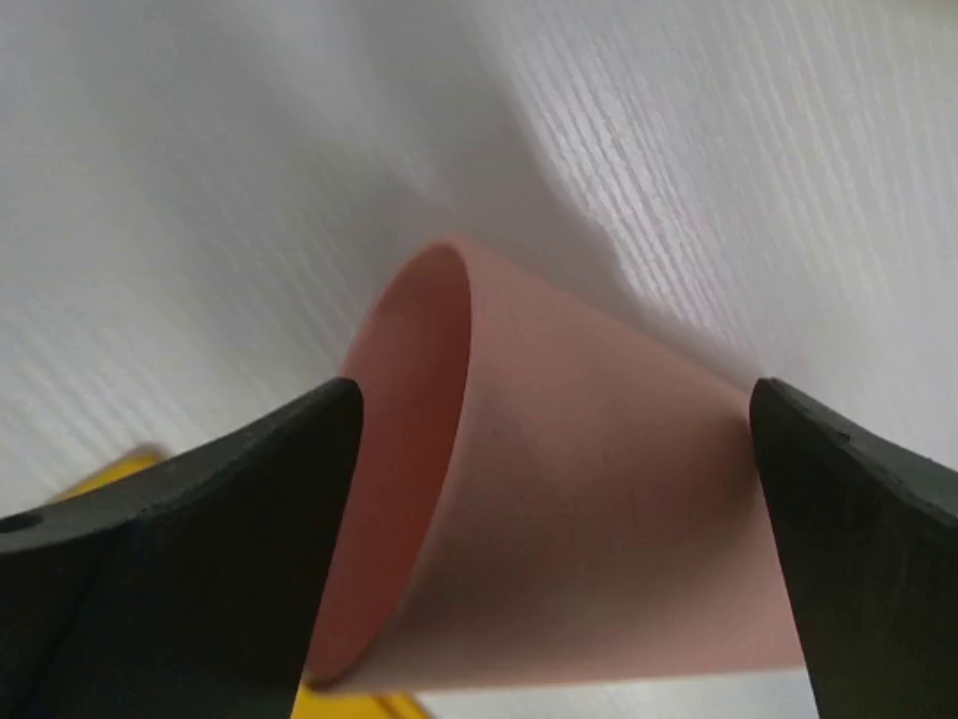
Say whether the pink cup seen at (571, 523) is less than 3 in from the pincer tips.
Yes
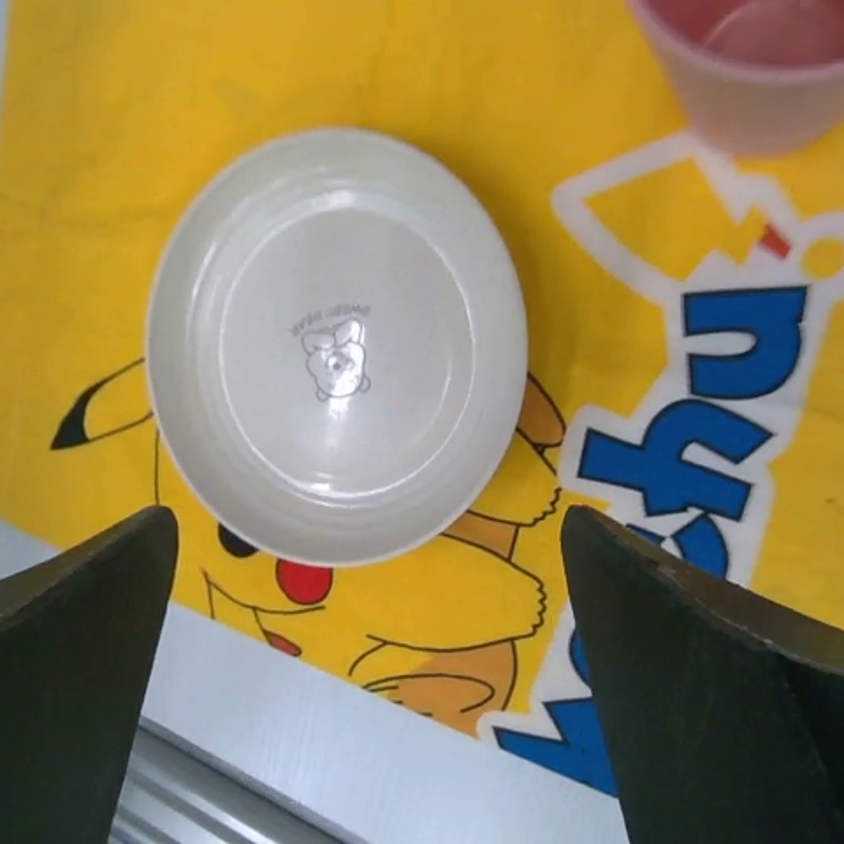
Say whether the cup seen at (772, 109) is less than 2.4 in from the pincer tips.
No
